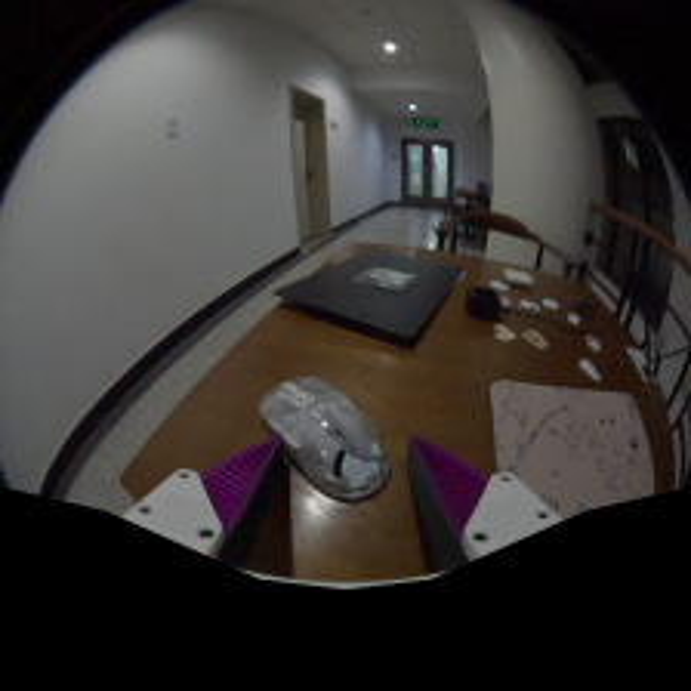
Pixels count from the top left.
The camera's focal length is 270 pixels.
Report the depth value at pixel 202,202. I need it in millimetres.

1526 mm

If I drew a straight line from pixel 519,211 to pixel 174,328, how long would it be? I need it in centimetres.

238.5 cm

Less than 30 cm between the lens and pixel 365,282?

No

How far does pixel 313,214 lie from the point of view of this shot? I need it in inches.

138.9 in

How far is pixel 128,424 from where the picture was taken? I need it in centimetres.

108.4 cm

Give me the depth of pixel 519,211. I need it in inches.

48.0 in

